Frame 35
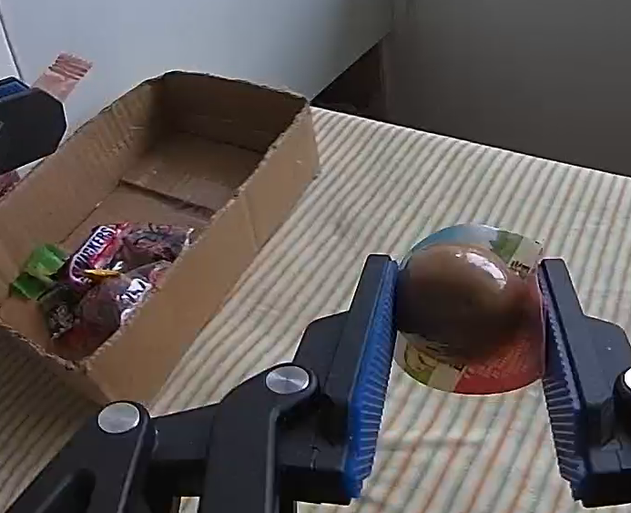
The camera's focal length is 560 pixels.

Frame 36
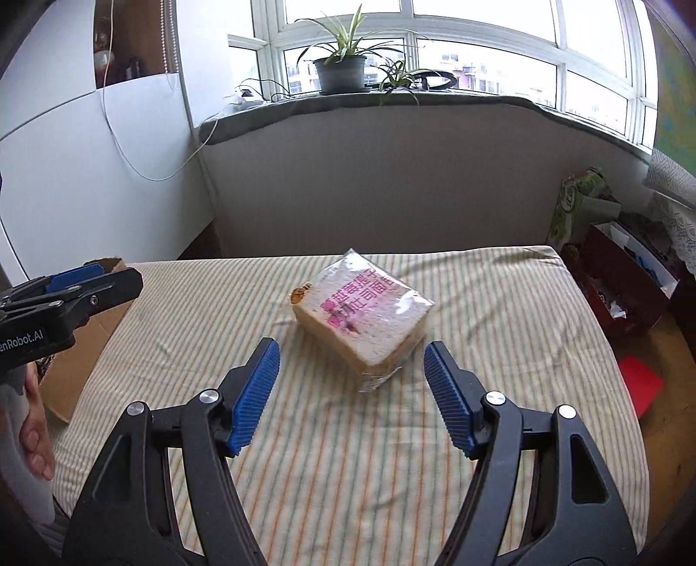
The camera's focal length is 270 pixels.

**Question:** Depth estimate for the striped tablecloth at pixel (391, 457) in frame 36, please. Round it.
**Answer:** 15 cm

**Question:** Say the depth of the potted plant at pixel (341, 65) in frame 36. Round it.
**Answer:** 54 cm

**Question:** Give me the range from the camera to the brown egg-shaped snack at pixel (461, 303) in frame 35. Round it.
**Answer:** 10 cm

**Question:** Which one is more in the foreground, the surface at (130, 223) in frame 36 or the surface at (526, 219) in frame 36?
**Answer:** the surface at (130, 223) in frame 36

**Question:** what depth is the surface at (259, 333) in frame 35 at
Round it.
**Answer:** 34 cm

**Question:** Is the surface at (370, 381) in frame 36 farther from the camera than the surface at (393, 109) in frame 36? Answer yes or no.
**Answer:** no

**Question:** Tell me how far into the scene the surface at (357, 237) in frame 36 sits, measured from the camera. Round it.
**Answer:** 78 cm

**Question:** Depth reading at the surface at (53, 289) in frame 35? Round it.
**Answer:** 37 cm

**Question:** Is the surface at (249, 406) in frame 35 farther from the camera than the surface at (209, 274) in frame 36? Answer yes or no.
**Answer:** no

